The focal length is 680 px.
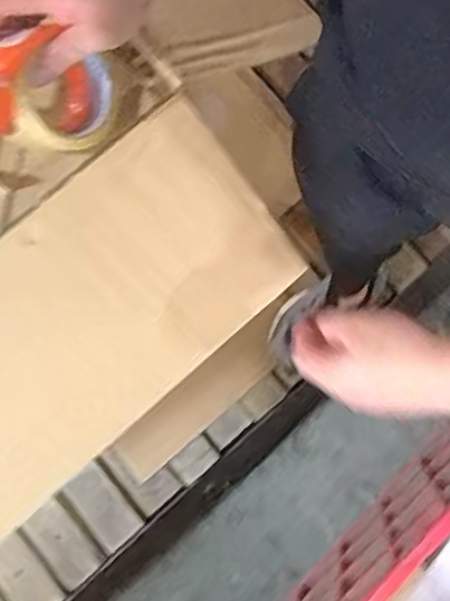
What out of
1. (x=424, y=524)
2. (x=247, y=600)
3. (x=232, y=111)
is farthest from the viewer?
(x=247, y=600)

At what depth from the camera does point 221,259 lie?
0.645 meters

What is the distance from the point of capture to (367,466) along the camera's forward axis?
2052mm

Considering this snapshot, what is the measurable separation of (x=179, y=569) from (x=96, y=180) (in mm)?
1740

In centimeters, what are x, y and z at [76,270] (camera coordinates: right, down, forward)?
(-12.5, -2.7, 59.9)

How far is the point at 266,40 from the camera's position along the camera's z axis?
2.090 ft

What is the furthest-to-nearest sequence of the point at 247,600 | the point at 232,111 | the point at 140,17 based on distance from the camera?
1. the point at 247,600
2. the point at 232,111
3. the point at 140,17

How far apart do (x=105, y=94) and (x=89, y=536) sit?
3.866ft

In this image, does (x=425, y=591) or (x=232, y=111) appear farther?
(x=232, y=111)

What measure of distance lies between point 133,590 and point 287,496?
50.5 cm

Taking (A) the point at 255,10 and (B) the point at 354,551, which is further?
(B) the point at 354,551

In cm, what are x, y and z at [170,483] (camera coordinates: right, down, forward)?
(-10.9, 37.6, 152.1)

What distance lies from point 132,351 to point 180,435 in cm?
87.8

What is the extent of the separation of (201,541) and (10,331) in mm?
1597

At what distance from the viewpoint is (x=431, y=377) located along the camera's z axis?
48.3 centimetres

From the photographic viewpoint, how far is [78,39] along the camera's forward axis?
0.509 meters

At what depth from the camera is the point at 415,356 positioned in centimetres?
48.9

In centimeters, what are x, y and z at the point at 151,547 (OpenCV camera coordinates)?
(-19.5, 67.4, 203.9)

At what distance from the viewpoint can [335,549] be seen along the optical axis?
3.947 feet

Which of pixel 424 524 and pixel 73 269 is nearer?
pixel 73 269

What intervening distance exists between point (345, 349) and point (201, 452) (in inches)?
41.17

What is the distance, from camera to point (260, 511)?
6.770ft

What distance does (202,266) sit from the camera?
2.103ft
